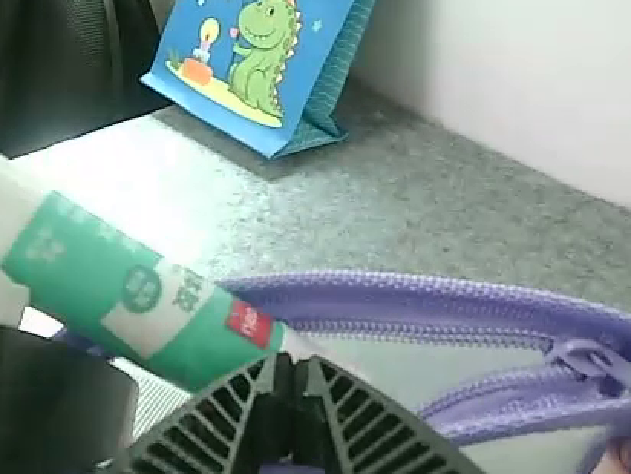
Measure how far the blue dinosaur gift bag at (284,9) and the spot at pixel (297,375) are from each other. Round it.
roughly 45 cm
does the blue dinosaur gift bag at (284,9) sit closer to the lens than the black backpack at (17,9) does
yep
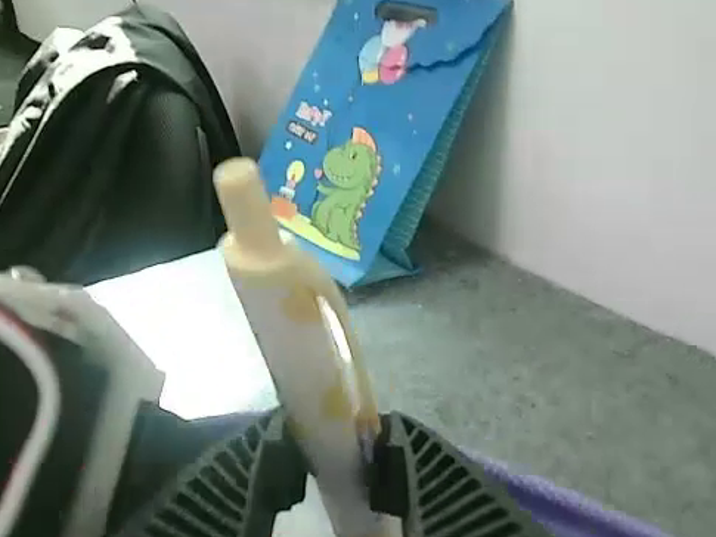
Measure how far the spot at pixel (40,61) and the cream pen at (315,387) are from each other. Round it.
roughly 89 cm
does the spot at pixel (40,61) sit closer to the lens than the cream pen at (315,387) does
nope
